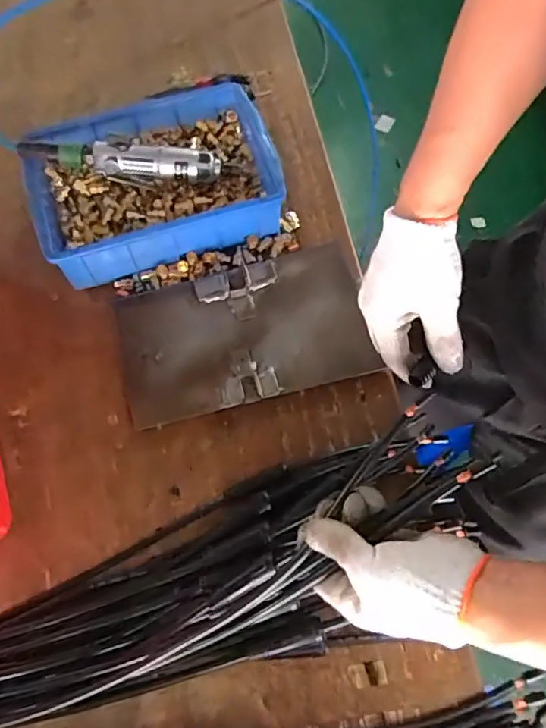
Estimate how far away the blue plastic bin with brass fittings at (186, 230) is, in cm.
69.1
